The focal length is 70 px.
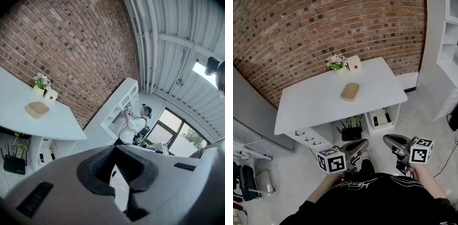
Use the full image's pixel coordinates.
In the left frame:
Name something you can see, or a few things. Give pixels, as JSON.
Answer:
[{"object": "container", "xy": [37, 109]}]

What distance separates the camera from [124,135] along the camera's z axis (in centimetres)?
106.9

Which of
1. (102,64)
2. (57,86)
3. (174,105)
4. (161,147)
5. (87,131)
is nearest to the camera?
(161,147)

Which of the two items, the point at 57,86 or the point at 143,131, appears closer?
the point at 57,86

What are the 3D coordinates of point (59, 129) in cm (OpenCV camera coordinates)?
(-36.4, 11.6, 38.5)

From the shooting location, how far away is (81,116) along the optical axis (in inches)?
43.46

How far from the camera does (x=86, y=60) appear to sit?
0.663 m

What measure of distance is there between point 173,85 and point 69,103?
8.081 ft

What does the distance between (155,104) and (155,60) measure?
1369 millimetres

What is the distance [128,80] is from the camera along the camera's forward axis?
121.7 cm

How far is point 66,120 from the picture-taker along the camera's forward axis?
528 millimetres

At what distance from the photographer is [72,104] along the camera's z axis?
2.862 ft

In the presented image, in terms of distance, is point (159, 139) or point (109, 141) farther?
point (159, 139)

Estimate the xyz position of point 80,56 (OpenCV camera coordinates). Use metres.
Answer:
(-0.376, -0.642, 0.584)

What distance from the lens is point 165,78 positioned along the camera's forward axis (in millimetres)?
1459

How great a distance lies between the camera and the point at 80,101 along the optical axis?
0.942 m

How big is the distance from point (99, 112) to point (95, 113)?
0.131m

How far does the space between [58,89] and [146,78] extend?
6.268 ft
